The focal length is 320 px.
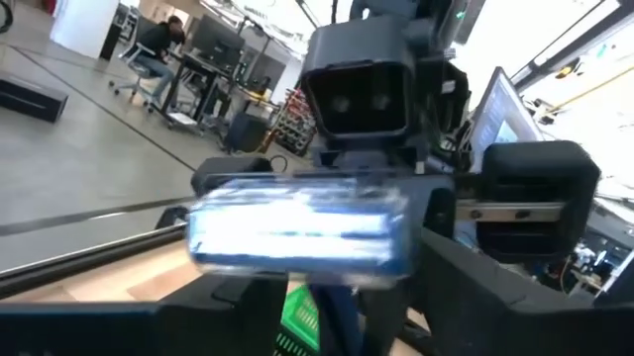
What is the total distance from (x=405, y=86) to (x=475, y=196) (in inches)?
2.51

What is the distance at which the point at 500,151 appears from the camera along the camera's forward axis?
0.448ft

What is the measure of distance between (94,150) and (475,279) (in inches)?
127.19

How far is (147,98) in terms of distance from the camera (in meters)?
4.152

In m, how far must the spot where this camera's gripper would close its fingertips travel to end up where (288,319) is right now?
0.396

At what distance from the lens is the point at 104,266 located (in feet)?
1.466

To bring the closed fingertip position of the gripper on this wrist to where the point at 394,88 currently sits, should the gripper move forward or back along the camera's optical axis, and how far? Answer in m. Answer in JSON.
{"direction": "forward", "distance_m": 0.027}

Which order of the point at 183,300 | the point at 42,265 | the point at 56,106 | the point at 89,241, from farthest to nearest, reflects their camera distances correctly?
the point at 56,106 → the point at 89,241 → the point at 42,265 → the point at 183,300

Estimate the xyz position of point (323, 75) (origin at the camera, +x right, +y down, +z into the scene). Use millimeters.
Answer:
(2, -44, 134)

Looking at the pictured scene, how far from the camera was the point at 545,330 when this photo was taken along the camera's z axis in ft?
0.162

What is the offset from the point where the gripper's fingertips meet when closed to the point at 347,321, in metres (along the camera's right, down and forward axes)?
(-0.001, 0.029, -0.001)

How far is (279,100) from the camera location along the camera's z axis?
4546 millimetres

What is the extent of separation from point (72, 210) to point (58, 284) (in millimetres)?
1885

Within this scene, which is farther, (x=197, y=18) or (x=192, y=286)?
(x=197, y=18)

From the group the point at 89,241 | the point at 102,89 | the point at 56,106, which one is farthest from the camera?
the point at 102,89

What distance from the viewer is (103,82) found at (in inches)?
164.33

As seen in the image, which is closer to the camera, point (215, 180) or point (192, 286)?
point (192, 286)

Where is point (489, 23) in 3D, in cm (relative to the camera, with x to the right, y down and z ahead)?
(187.3, -174.1, 349.3)

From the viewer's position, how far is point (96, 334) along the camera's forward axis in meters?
0.036

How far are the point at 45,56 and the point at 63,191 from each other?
2.806m

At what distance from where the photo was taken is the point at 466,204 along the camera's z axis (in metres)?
0.152

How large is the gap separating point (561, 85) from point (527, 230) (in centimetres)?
443.8

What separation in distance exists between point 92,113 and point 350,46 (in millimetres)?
4029

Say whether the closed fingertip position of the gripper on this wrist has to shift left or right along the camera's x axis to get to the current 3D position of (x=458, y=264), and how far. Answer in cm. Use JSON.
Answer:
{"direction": "right", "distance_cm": 2.2}

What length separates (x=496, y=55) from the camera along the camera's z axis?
3594 mm

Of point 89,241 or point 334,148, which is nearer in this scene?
point 334,148

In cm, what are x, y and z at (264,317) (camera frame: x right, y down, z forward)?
(-1.3, 3.2, 7.4)
